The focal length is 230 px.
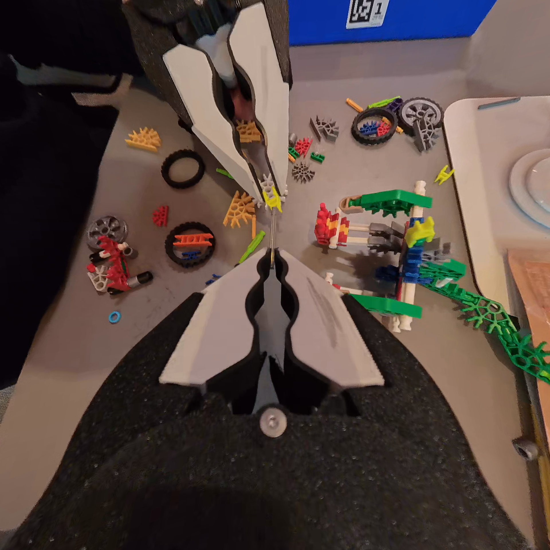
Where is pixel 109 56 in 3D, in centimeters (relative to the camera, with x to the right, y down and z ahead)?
(-17.6, -23.3, 24.6)

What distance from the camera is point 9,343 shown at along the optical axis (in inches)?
7.33

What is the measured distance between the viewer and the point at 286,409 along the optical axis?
17.5 cm

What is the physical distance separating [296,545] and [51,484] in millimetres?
52

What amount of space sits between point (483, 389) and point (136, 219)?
33.0 cm

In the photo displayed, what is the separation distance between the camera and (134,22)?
0.445 feet

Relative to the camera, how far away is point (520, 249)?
0.195 metres

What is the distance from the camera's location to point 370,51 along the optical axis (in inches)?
10.85

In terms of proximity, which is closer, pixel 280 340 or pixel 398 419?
pixel 398 419

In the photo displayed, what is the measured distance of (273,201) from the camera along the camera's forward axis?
0.159 meters

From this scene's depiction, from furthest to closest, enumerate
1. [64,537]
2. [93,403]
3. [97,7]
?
[97,7]
[93,403]
[64,537]

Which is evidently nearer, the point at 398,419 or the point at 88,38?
the point at 398,419

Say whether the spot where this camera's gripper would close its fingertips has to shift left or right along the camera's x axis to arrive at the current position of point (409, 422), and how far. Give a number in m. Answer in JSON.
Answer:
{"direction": "right", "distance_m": 0.032}

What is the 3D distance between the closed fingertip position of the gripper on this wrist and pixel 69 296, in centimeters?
20.1

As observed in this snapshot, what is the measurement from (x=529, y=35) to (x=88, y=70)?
0.511 meters

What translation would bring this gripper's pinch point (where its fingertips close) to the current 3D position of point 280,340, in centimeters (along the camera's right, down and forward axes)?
(0.4, 6.9, 3.8)

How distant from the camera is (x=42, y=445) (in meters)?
0.178

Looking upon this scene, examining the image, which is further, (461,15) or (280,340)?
(461,15)

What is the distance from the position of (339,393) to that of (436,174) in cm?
24.9

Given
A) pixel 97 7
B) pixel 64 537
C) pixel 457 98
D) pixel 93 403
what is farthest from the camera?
pixel 457 98

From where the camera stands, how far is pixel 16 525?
0.165 metres

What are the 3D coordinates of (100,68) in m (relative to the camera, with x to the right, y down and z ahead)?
(-0.198, -0.234, 0.261)

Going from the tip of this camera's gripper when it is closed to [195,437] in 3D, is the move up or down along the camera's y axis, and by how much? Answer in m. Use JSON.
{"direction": "down", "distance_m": 0.049}

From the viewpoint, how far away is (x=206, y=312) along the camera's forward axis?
3.39 inches

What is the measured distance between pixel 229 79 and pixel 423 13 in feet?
0.837

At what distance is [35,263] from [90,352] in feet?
0.282

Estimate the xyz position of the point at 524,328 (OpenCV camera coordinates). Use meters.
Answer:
(0.187, 0.040, 0.172)
